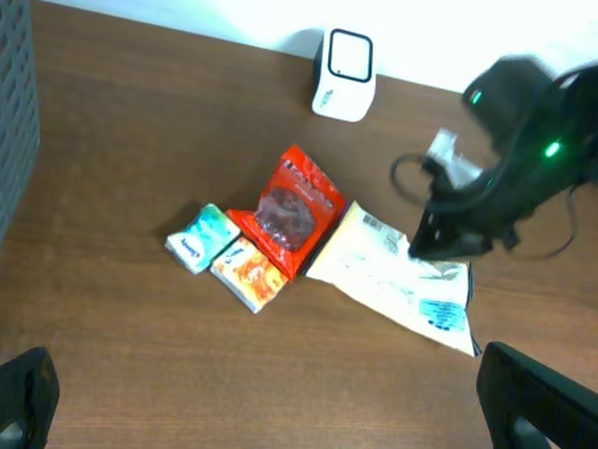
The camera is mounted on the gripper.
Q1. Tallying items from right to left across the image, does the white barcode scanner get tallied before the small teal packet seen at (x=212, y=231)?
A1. yes

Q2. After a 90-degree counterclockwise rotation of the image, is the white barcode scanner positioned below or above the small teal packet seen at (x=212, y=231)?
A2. above

